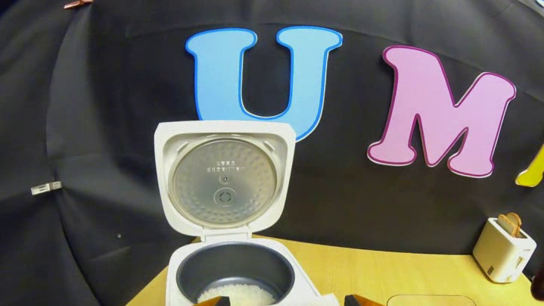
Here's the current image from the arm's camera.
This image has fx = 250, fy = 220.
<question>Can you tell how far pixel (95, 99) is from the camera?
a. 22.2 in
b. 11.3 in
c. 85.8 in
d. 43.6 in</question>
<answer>a</answer>
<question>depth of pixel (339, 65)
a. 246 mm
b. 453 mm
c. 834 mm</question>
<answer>b</answer>
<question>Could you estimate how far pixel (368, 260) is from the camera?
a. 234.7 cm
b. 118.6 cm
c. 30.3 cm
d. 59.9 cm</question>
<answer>d</answer>
